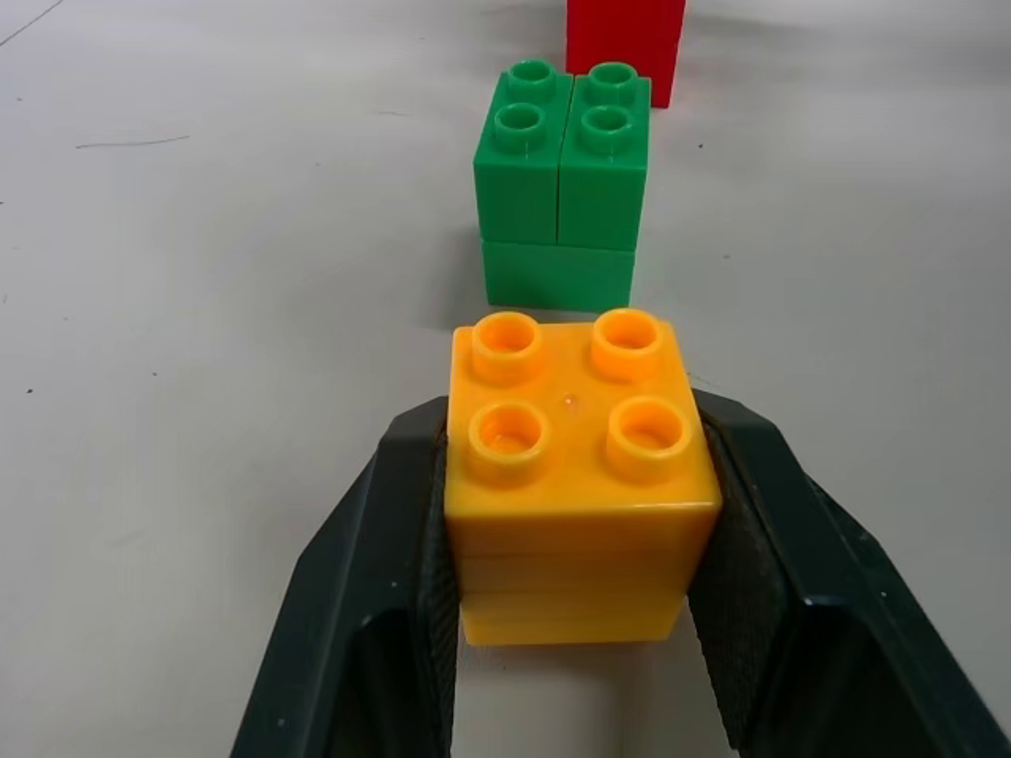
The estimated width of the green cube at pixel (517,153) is 1.4 cm.
